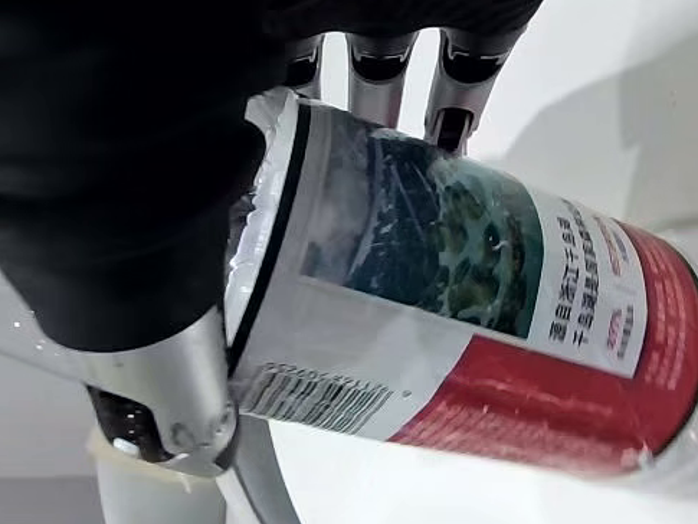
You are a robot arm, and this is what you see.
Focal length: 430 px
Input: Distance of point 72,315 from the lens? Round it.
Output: 2 in
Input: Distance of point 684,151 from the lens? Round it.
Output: 5 in
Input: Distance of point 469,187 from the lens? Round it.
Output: 4 in
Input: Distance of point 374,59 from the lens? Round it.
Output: 4 in
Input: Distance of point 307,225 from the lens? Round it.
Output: 3 in
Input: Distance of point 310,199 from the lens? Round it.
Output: 3 in
